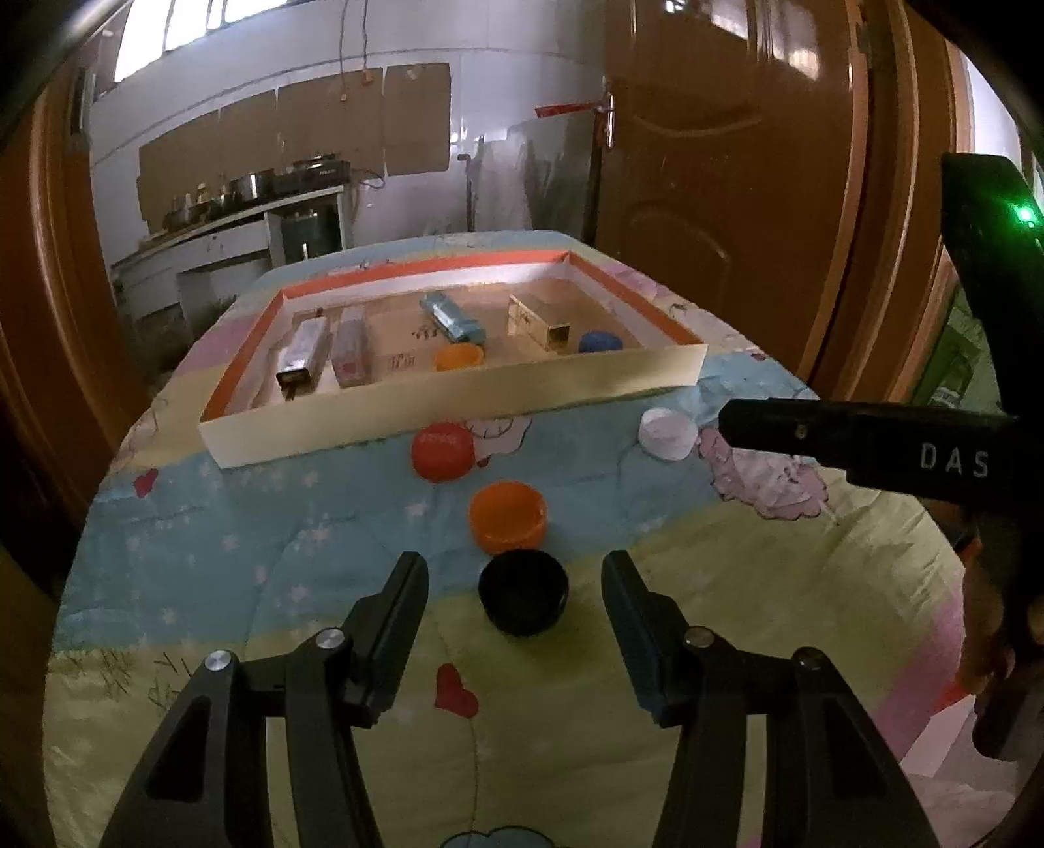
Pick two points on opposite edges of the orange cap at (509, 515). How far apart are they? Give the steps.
Real size ≈ 3.0 cm
Edge pixels: (469, 522), (546, 510)
Size in the image = sqrt((546 - 469)^2 + (522 - 510)^2) = 78 px
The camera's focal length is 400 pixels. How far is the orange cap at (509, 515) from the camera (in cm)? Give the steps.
Depth = focal length * real size / size in the image = 400 * 3.0 / 78 = 15.4 cm
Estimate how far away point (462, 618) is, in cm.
13.2
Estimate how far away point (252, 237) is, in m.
1.20
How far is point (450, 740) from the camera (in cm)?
9.9
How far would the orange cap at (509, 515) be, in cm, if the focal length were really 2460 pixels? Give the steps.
Depth = focal length * real size / size in the image = 2460 * 3.0 / 78 = 94.6 cm
